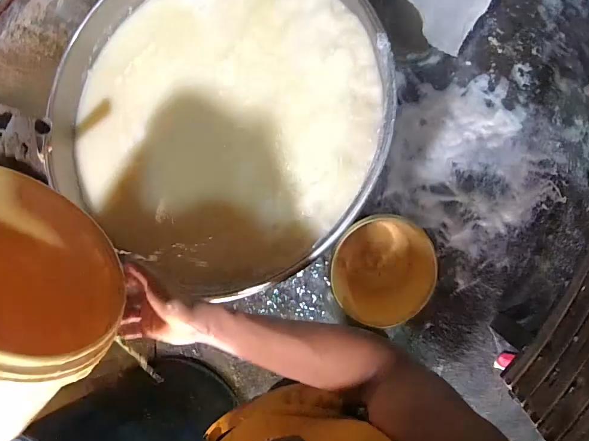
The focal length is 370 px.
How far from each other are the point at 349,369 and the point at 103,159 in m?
0.718

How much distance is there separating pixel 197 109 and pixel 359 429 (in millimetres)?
662

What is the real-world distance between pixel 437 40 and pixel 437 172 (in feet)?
1.713

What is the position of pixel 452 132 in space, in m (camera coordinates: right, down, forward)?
(0.645, -0.329, 1.347)

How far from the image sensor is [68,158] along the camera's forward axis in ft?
2.631

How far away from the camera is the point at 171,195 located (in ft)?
2.416

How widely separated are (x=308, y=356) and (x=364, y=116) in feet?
1.484

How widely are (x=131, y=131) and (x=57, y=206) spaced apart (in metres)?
0.378

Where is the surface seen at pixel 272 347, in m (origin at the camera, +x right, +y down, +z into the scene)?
(-0.020, 0.147, 0.412)

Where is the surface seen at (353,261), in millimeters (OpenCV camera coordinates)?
(226, 153, 1378)

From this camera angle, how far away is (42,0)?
0.784 meters

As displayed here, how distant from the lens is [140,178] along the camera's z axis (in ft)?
2.501

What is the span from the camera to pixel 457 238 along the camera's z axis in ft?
4.402

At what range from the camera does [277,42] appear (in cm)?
70.1

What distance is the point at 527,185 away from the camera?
4.270 ft

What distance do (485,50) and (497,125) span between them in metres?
0.345

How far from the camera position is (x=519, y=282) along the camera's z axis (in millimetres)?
1351

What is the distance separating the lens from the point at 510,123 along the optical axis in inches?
51.11
